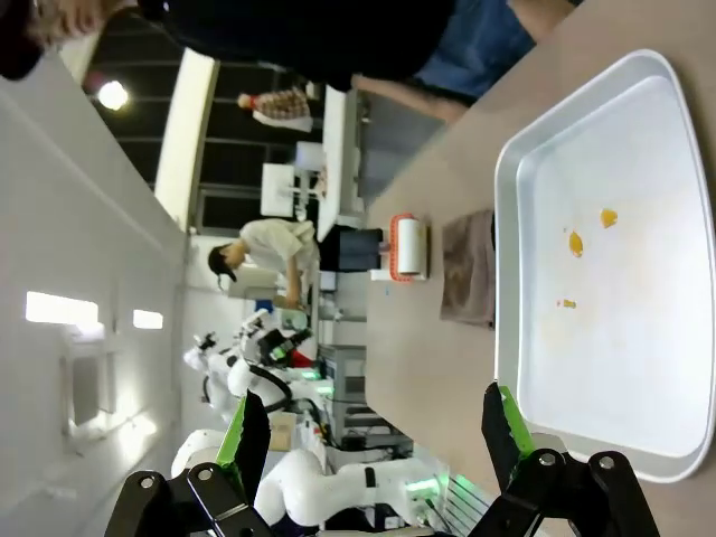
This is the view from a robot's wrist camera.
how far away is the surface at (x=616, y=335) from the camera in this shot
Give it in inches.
14.0 inches
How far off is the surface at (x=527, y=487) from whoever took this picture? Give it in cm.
8.9 centimeters
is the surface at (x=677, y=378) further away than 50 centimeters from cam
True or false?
false
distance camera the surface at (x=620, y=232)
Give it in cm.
35.3 centimeters
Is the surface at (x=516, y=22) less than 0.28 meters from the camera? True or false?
false
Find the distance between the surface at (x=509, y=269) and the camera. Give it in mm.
513 millimeters
